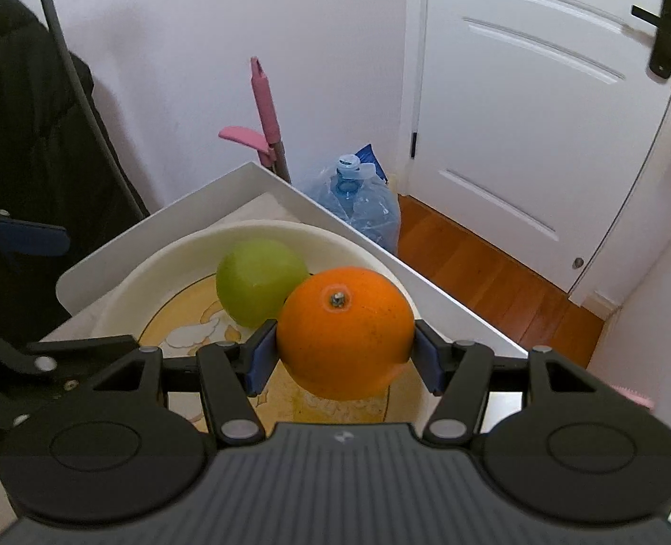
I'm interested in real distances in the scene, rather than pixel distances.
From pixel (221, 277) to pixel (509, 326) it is 107 cm.
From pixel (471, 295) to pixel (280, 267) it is 106 cm.
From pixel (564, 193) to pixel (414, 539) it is 111 cm.
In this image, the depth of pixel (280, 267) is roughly 19 cm.
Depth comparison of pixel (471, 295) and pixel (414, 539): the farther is pixel (471, 295).
